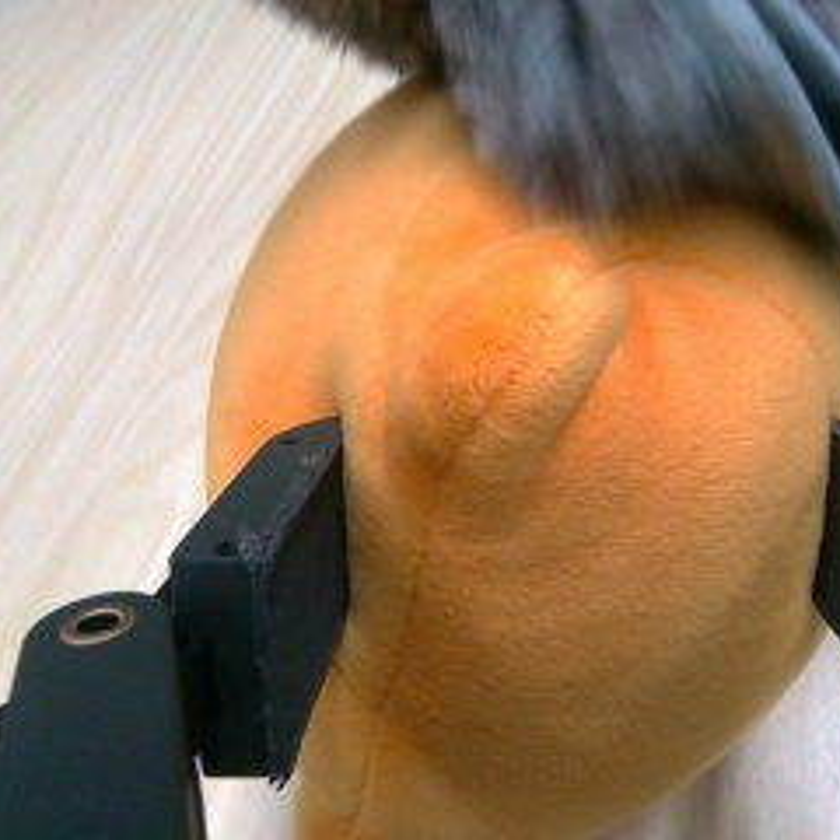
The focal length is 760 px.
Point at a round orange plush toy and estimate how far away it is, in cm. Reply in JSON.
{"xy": [589, 379], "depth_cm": 8.1}
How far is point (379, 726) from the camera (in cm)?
9.3
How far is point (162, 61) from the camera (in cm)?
36.9
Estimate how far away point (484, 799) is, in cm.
9.3
